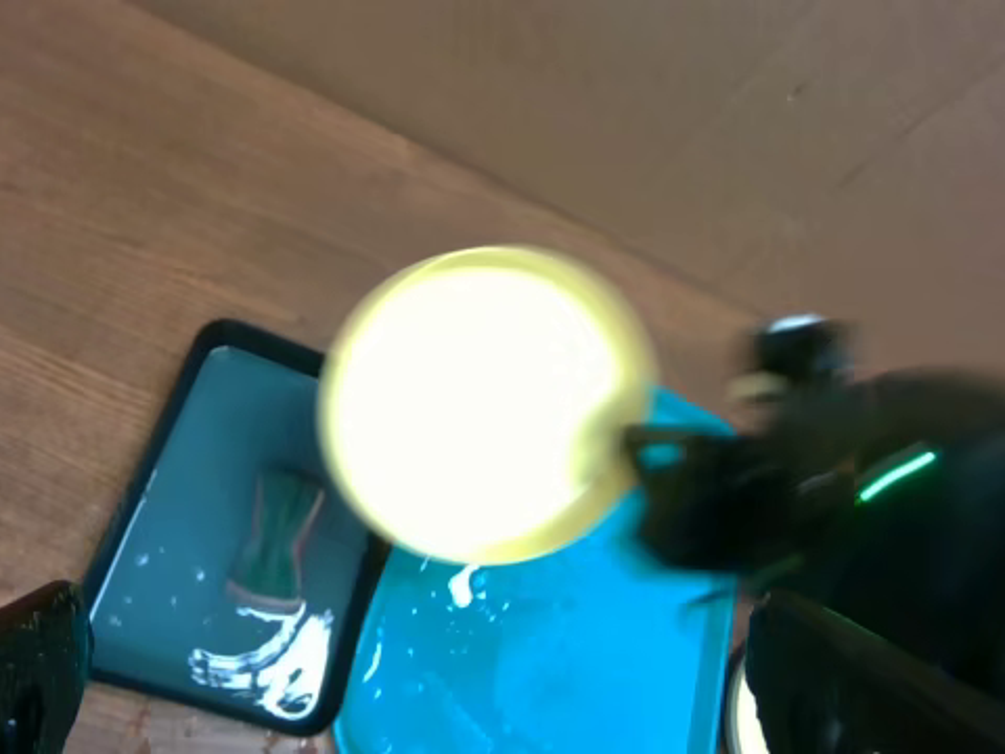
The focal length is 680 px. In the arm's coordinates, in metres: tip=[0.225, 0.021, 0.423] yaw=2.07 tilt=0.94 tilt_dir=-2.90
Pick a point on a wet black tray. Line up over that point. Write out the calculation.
Wet black tray: at (174, 514)
Going straight down, the gripper lands at: (213, 679)
Offset right in the picture ≈ -0.042 m
Offset up in the picture ≈ 0.111 m
Picture right, in the arm's axes = (cos(yaw), sin(yaw)) = (cos(2.07), sin(2.07)) = (-0.479, 0.878)
Picture up, in the arm's axes = (-sin(yaw), cos(yaw)) = (-0.878, -0.479)
Move = offset right · picture right + offset up · picture up = -0.042 · (-0.479, 0.878) + 0.111 · (-0.878, -0.479) = (-0.077, -0.090) m
Target = tip + move = (0.225, 0.021) + (-0.077, -0.090) = (0.148, -0.069) m
Distance to move = √((-0.077)² + (-0.090)²) = 0.118 m
Lined up to begin with (within 0.02 m)? 0.118 ≥ 0.02, so no
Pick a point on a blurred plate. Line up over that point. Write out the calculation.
Blurred plate: at (482, 409)
Going straight down, the gripper lands at: (213, 679)
Offset right in the picture ≈ 0.124 m
Offset up in the picture ≈ 0.146 m
Picture right, in the arm's axes = (cos(yaw), sin(yaw)) = (cos(2.07), sin(2.07)) = (-0.479, 0.878)
Picture up, in the arm's axes = (-sin(yaw), cos(yaw)) = (-0.878, -0.479)
Move = offset right · picture right + offset up · picture up = 0.124 · (-0.479, 0.878) + 0.146 · (-0.878, -0.479) = (-0.188, 0.039) m
Target = tip + move = (0.225, 0.021) + (-0.188, 0.039) = (0.037, 0.060) m
Distance to move = √((-0.188)² + 0.039²) = 0.192 m
Lined up to begin with (within 0.02 m)? 0.192 ≥ 0.02, so no
